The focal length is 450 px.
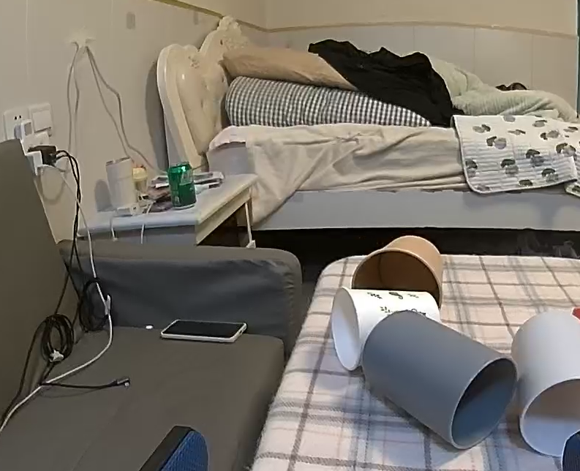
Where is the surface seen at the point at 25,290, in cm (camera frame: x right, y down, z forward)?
(-52.8, 8.4, 77.8)

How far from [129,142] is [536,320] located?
139.9cm

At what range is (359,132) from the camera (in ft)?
5.084

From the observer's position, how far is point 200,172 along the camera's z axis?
1569 mm

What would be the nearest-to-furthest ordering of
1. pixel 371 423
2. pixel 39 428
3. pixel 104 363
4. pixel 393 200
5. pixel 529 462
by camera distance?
pixel 529 462
pixel 371 423
pixel 39 428
pixel 104 363
pixel 393 200

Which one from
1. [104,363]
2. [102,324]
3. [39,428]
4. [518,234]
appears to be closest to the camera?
[39,428]

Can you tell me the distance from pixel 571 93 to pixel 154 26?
8.593 ft

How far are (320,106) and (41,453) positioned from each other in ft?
4.809

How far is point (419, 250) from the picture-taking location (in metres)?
0.427

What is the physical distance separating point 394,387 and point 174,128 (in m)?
1.453

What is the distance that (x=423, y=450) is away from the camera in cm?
27.3

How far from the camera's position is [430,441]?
282 millimetres

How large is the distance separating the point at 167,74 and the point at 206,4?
70.1cm

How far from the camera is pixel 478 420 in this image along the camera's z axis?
28.4 centimetres

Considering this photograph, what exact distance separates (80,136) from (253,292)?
29.09 inches

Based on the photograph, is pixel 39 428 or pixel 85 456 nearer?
pixel 85 456

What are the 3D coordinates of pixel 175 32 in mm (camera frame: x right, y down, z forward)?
(-496, -829, 1672)

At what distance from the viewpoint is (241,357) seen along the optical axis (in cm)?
77.5

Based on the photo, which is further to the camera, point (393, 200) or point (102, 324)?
point (393, 200)

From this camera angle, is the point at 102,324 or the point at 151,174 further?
the point at 151,174

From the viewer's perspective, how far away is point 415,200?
1473mm

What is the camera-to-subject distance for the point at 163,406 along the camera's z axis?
663mm

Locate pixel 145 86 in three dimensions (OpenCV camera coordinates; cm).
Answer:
(-52.8, -53.7, 150.0)
